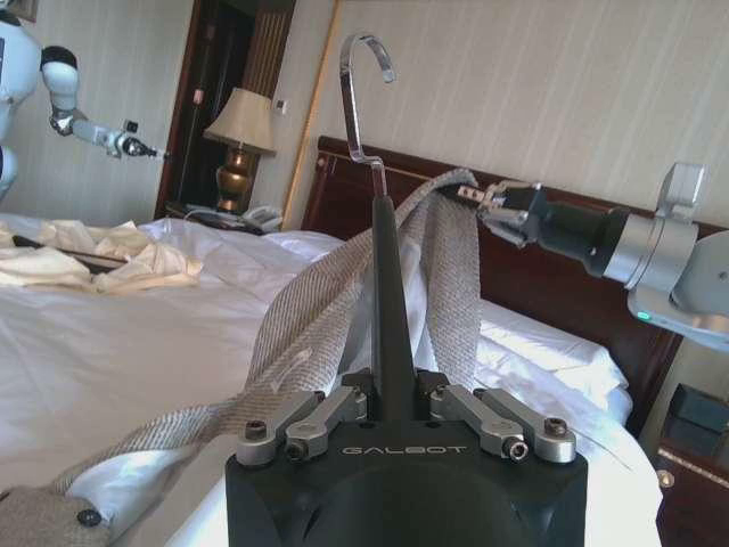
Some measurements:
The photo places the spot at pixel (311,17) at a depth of 8.8 ft.
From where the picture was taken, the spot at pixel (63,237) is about 4.4 ft away.
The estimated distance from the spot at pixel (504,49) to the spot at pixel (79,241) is 6.1 ft.
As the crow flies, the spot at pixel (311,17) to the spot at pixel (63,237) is 6.7 ft.
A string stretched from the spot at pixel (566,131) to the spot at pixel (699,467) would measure 4.3 ft.
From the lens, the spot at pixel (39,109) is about 9.7 ft away.
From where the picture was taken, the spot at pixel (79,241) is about 4.5 ft away.
